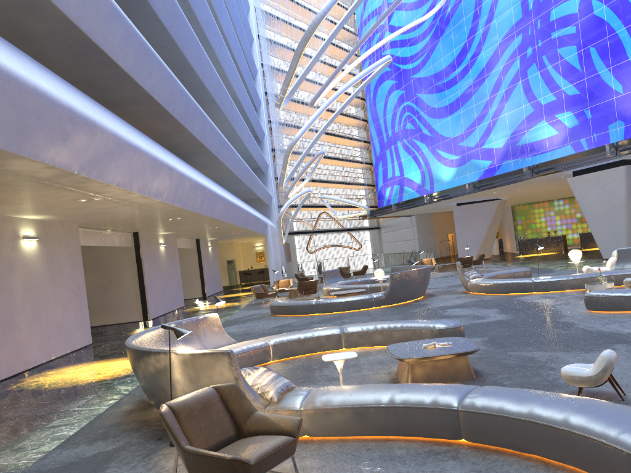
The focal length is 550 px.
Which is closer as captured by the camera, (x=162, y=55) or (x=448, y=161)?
(x=162, y=55)

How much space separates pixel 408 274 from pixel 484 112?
60.7 ft

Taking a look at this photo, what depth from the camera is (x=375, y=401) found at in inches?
205

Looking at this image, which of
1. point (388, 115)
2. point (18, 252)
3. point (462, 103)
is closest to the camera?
point (18, 252)

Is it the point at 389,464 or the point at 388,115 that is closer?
the point at 389,464

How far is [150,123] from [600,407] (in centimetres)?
1681

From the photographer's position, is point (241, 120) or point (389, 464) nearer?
point (389, 464)

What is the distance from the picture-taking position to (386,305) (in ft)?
53.1

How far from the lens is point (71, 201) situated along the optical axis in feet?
36.1

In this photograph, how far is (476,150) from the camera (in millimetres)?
32407

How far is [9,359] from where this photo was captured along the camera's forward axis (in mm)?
11484

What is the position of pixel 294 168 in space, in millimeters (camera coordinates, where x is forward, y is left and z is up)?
(33926, 1282, 5389)

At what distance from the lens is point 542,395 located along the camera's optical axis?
15.1 ft

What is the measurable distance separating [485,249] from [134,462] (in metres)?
35.2

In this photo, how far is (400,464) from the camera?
4596 millimetres

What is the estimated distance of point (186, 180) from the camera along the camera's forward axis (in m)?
14.1

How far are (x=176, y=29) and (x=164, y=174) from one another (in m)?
6.13

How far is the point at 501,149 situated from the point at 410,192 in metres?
11.3

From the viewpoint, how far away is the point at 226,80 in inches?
1180

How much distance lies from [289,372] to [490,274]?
39.5 ft

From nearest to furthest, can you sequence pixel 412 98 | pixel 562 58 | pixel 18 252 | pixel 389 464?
1. pixel 389 464
2. pixel 18 252
3. pixel 562 58
4. pixel 412 98

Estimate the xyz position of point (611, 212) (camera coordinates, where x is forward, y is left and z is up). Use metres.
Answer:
(23.82, -12.91, 1.85)

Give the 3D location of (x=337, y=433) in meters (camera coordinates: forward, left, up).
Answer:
(5.30, -0.21, -1.73)
